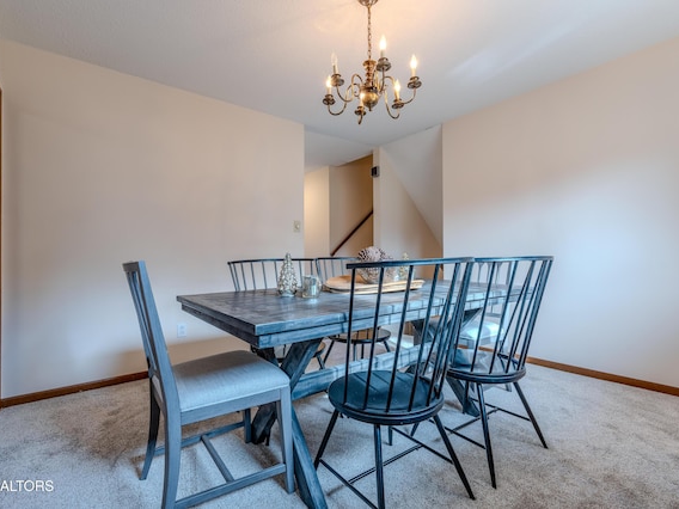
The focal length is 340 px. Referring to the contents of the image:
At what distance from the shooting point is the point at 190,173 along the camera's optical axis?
283cm

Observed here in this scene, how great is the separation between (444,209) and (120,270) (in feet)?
9.96

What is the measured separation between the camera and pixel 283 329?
1094 millimetres

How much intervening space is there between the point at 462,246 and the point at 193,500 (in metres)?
3.09

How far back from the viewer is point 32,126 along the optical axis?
2194mm

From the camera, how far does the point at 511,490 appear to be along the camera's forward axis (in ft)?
4.43

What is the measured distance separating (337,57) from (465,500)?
257 cm

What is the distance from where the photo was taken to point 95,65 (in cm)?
241

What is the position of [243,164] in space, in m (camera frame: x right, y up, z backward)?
(-0.89, 0.83, -3.14)

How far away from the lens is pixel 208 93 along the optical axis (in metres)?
2.87

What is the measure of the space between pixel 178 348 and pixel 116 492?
153cm

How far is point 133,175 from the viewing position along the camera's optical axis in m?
2.55

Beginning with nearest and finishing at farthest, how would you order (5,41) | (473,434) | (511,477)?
(511,477) → (473,434) → (5,41)

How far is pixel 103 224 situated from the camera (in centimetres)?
242

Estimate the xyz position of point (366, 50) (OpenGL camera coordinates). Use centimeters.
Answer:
(18, 138, -232)

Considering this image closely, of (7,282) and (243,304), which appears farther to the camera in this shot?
(7,282)

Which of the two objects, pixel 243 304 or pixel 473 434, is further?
pixel 473 434

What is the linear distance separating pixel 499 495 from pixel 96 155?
3055 mm

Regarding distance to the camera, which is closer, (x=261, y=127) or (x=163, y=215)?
(x=163, y=215)

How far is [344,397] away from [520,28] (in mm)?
2348

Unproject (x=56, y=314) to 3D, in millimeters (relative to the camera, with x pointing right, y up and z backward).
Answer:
(-1900, -405, -2246)

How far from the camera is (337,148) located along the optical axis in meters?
4.54

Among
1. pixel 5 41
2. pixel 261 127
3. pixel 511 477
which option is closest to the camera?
pixel 511 477
